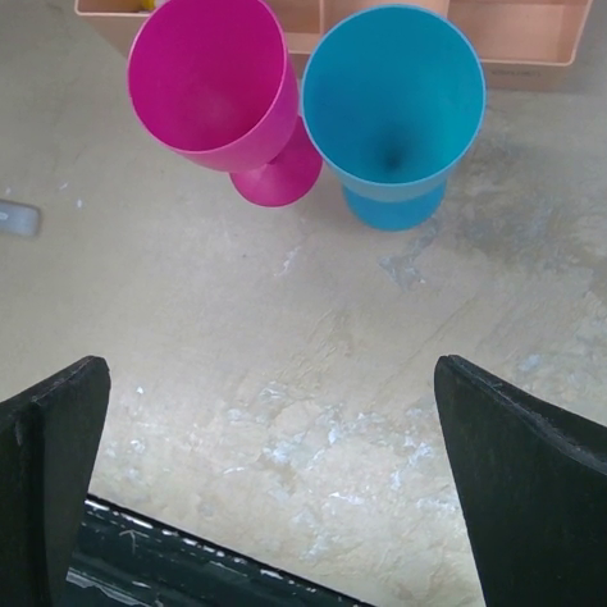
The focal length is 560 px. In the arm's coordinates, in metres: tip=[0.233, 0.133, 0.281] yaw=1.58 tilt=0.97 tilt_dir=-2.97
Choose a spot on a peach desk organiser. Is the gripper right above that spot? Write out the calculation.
Peach desk organiser: at (520, 27)
Going straight down, the gripper lands at: (361, 346)
Gap right in the image ≈ 0.118 m
Gap up in the image ≈ 0.227 m
Image right, in the arm's axes = (cos(yaw), sin(yaw)) = (cos(1.58), sin(1.58)) = (-0.009, 1.000)
Image up, in the arm's axes = (-sin(yaw), cos(yaw)) = (-1.000, -0.009)
Move = gap right * image right + gap up * image up = 0.118 * (-0.009, 1.000) + 0.227 * (-1.000, -0.009) = (-0.228, 0.116) m
New position = tip + move = (0.233, 0.133) + (-0.228, 0.116) = (0.005, 0.249) m
Distance to move = sqrt((-0.228)^2 + 0.116^2) = 0.256 m
Lined up (within 0.02 m)? 0.256 >= 0.02, so no
